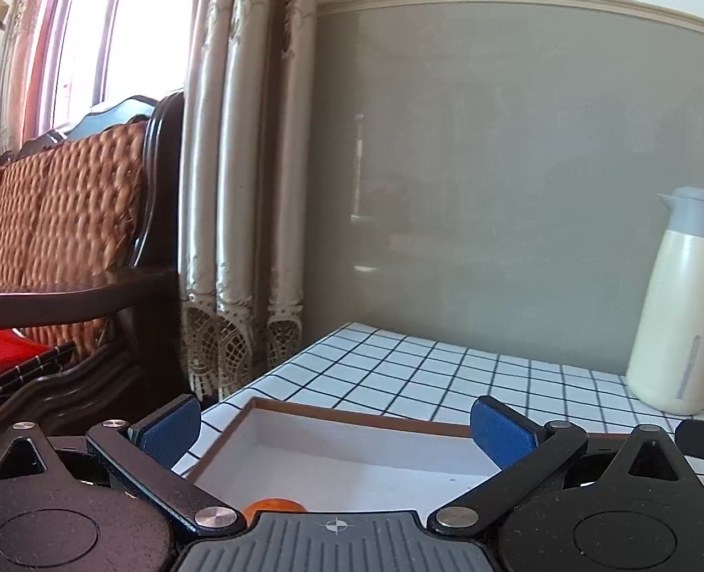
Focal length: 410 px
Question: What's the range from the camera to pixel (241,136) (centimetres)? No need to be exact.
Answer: about 56 centimetres

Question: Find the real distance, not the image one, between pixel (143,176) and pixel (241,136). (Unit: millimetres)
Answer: about 239 millimetres

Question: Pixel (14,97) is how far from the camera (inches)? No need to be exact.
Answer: about 45 inches

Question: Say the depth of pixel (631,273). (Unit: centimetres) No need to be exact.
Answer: about 50 centimetres

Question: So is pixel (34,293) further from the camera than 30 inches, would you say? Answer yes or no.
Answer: no

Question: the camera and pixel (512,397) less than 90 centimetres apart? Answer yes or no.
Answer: yes

